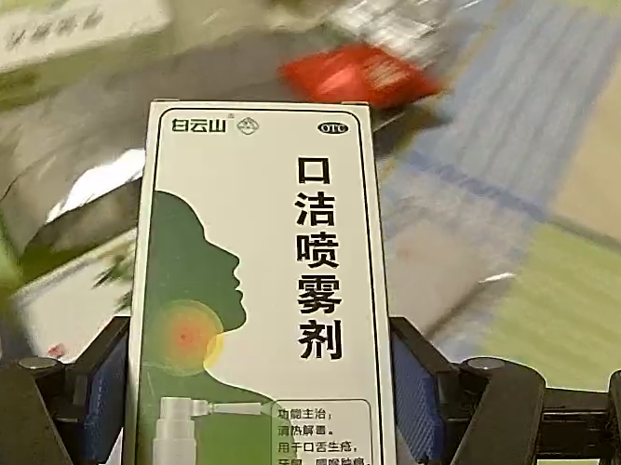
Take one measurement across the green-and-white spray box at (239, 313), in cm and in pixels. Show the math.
Physical size: about 5.1 cm
Edges: (132, 313), (387, 313)
Size in the image = 387 - 132 = 255 px
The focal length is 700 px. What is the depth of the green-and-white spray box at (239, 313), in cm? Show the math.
Distance from the camera = focal length * physical size / size in the image = 700 * 5.1 / 255 = 14.0 cm
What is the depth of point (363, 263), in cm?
14.1
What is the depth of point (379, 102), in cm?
30.0
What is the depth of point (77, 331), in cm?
22.9
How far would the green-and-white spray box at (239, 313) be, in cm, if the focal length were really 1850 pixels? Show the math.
Distance from the camera = focal length * physical size / size in the image = 1850 * 5.1 / 255 = 37.0 cm
